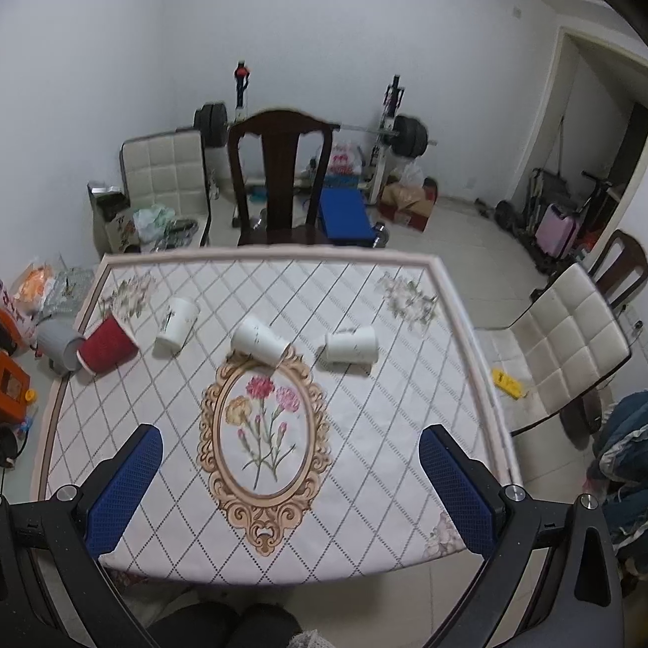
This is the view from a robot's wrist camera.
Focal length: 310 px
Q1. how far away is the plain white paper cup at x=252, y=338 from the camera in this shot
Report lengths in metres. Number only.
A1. 0.519

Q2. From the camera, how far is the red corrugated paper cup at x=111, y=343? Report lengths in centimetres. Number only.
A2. 49.7

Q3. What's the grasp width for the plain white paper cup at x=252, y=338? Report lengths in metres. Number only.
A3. 0.057

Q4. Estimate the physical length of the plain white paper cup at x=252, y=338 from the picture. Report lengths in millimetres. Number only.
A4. 91

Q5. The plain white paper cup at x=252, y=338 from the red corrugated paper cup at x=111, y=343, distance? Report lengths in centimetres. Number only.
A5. 26.6

